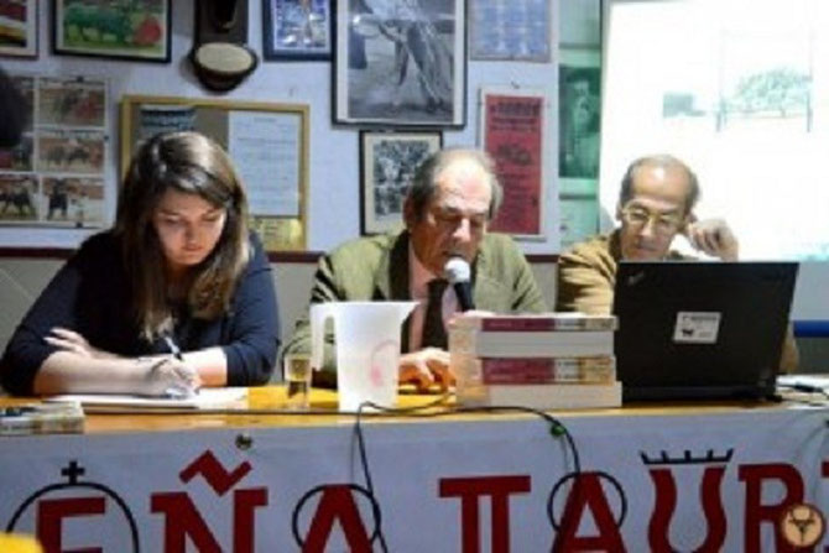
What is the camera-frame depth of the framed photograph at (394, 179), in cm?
306.4
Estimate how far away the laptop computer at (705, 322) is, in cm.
179.2
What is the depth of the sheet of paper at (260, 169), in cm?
299.0
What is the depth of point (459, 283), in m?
1.984
